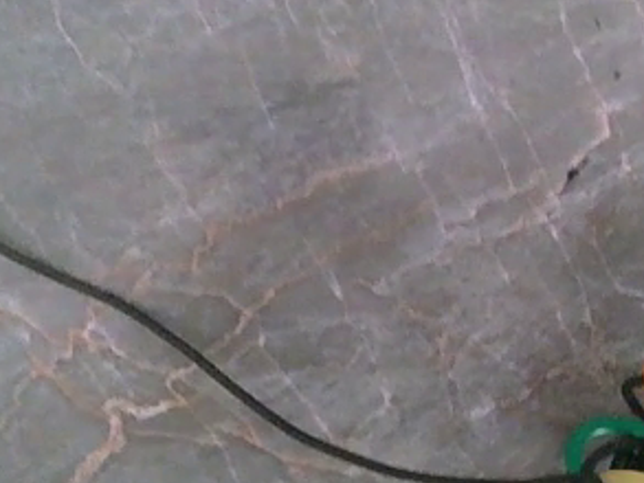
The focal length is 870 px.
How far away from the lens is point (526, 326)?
0.533 feet

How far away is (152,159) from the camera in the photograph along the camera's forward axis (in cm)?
15.7

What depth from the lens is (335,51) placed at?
15.6 cm

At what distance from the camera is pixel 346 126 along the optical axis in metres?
0.157

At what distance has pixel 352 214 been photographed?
0.522 ft

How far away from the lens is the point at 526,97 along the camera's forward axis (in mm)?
158

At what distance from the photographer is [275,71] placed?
6.13 inches

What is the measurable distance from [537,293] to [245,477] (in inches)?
2.54

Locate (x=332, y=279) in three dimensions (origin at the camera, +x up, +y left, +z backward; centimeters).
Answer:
(-0.7, -0.2, -16.0)

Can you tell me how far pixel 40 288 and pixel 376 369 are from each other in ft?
0.205

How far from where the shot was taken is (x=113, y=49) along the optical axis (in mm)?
154

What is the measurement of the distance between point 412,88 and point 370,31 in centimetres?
1.3

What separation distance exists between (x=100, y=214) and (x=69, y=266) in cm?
1.1

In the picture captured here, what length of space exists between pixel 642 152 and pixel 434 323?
0.168 ft

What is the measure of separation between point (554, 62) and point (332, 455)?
0.277 feet

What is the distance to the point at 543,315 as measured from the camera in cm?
16.2

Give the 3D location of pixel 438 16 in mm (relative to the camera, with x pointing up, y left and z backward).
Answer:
(41, -21, -156)

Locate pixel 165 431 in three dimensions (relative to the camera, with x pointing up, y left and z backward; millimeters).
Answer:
(-35, 28, -162)
